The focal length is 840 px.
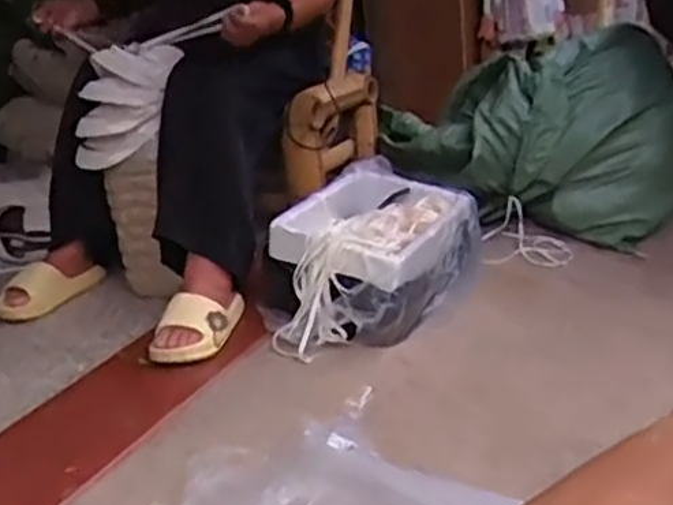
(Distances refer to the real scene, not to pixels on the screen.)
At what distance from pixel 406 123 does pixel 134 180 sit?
0.644 m

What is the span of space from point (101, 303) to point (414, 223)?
60.4 cm

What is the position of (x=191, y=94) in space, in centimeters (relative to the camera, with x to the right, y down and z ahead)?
(-24.0, -26.1, 139.0)

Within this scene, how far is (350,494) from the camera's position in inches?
39.94

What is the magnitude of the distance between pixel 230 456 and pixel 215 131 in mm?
602

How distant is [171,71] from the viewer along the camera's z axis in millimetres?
1409

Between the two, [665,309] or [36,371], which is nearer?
[36,371]

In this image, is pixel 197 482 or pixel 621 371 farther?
pixel 621 371

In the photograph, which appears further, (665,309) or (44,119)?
(44,119)

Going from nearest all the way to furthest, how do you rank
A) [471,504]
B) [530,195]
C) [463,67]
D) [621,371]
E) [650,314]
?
[471,504] → [621,371] → [650,314] → [530,195] → [463,67]

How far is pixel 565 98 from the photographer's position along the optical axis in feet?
5.397

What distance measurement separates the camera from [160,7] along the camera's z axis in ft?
5.265

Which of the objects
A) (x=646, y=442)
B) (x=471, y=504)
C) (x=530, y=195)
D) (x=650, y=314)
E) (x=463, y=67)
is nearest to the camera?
(x=646, y=442)

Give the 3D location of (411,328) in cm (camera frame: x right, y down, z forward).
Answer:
(12.3, 12.4, 136.5)

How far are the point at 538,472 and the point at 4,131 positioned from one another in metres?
1.664

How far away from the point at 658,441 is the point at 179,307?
3.508 feet

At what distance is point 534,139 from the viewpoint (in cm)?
162.5

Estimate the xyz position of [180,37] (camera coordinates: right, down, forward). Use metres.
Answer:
(-0.258, -0.356, 1.390)

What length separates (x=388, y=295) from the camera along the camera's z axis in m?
1.314

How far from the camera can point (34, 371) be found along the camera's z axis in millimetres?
1369

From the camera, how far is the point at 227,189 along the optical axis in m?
1.444

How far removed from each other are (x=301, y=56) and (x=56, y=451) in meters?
0.836

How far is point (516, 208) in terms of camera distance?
5.677ft
